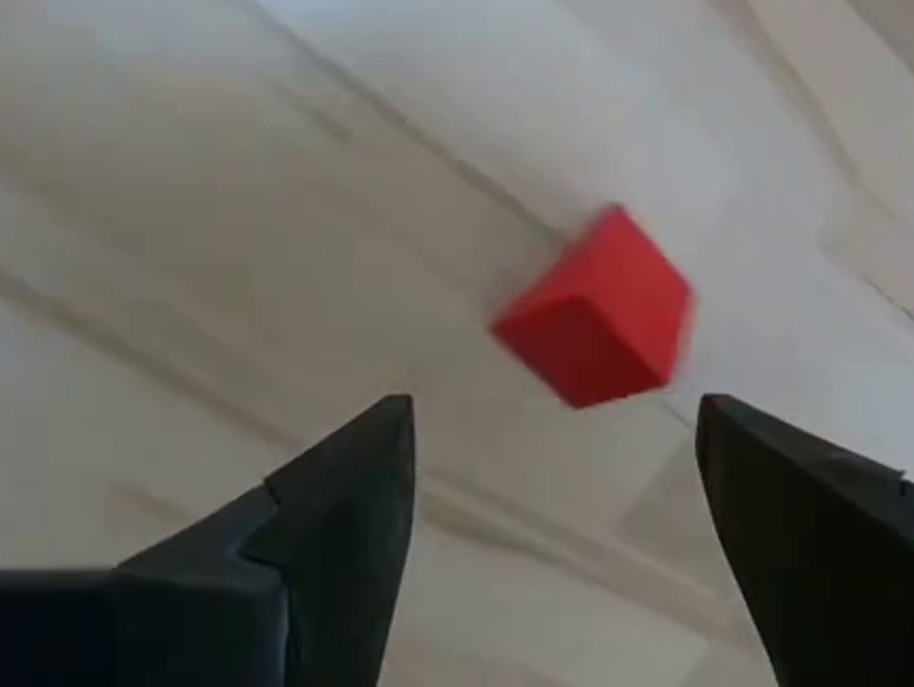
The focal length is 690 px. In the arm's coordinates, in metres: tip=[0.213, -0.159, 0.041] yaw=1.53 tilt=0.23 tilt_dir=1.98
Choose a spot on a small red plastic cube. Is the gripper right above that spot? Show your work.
Small red plastic cube: at (596, 307)
Going straight down, the gripper lands at: (505, 337)
Offset right in the image ≈ 0.016 m
Offset up in the image ≈ 0.010 m
Image right, in the arm's axes = (cos(yaw), sin(yaw)) = (cos(1.53), sin(1.53)) = (0.041, 0.999)
Image up, in the arm's axes = (-sin(yaw), cos(yaw)) = (-0.999, 0.041)
Move = offset right × image right + offset up × image up = 0.016 × (0.041, 0.999) + 0.010 × (-0.999, 0.041) = (-0.009, 0.016) m
Goal = tip + move = (0.213, -0.159) + (-0.009, 0.016) = (0.204, -0.143) m
Distance to move = √((-0.009)² + 0.016²) = 0.018 m
Lined up (within 0.02 m)? 0.018 < 0.02, so yes
